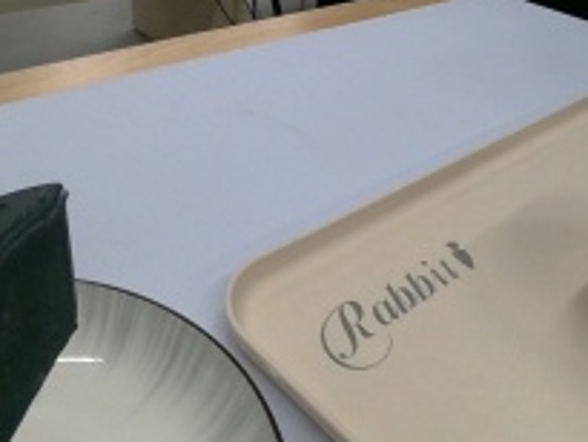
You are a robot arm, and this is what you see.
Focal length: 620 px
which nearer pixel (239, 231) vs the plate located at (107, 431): The plate located at (107, 431)
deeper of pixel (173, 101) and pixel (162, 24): Pixel (162, 24)
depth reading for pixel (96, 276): 0.275 m
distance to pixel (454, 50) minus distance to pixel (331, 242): 0.248 m
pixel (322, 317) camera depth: 0.264 m
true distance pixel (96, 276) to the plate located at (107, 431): 0.084 m
